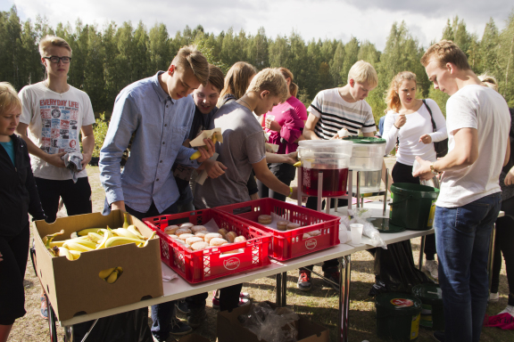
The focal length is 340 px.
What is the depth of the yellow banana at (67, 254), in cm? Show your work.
Endpoints: (58, 247), (73, 259)
Physical size ≈ 7.3 cm
Size in the image = √((73 − 58)² + (259 − 247)²) = 19 px
Depth = focal length × physical size / size in the image = 340 × 7.3 / 19 = 130.6 cm
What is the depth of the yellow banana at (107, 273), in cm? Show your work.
Endpoints: (101, 278), (113, 267)
Physical size ≈ 6.1 cm
Size in the image = √((113 − 101)² + (278 − 267)²) = 16 px
Depth = focal length × physical size / size in the image = 340 × 6.1 / 16 = 129.6 cm
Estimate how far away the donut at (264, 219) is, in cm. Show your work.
Endpoints: (257, 219), (272, 219)
Physical size ≈ 9.0 cm
Size in the image = 272 − 257 = 15 px
Depth = focal length × physical size / size in the image = 340 × 9.0 / 15 = 204.0 cm
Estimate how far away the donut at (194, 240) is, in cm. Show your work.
Endpoints: (185, 243), (201, 238)
Physical size ≈ 8.1 cm
Size in the image = √((201 − 185)² + (243 − 238)²) = 17 px
Depth = focal length × physical size / size in the image = 340 × 8.1 / 17 = 162.0 cm
